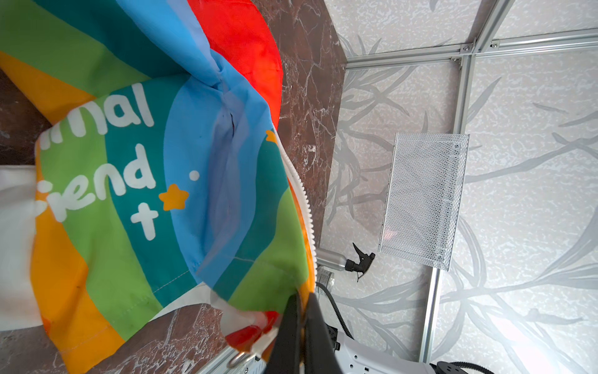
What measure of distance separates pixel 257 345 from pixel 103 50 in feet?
0.663

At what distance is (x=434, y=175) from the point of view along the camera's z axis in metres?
0.648

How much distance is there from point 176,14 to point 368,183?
0.703 meters

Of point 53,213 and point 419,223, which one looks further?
point 419,223

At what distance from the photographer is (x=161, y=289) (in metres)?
0.194

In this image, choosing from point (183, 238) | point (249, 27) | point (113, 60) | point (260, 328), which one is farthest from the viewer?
point (249, 27)

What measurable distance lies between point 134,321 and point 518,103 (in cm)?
93.2

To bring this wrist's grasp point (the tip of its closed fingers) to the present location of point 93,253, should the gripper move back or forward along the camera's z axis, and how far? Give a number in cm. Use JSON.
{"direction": "forward", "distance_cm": 6.2}

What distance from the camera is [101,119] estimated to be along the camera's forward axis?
14.8 centimetres

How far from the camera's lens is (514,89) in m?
0.601

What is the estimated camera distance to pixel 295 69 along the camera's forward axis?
43.9 cm

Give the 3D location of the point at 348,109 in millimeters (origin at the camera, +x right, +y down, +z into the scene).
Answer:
(194, -275, 804)

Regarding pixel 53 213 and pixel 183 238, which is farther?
pixel 183 238

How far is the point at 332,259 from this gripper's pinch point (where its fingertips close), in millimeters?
587

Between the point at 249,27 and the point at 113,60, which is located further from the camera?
the point at 249,27

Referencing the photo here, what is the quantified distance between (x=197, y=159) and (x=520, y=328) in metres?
0.885

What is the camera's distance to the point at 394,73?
738 mm

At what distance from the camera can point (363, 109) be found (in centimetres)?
78.2

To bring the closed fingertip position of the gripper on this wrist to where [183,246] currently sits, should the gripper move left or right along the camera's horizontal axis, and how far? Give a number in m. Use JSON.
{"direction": "left", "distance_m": 0.110}

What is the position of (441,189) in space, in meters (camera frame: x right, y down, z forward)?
(0.435, 0.010, 0.637)

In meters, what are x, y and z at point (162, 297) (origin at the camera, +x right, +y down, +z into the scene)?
(-0.127, 0.097, 0.196)

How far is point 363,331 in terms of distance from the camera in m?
0.750

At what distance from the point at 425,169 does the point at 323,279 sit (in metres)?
0.458

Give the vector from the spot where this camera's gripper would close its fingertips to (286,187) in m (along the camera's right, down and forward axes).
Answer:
(-0.005, -0.051, 0.010)

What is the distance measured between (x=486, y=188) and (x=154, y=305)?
2.682 feet

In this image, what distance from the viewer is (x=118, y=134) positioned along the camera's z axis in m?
0.155

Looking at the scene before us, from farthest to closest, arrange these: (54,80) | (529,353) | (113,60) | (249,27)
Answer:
1. (529,353)
2. (249,27)
3. (113,60)
4. (54,80)
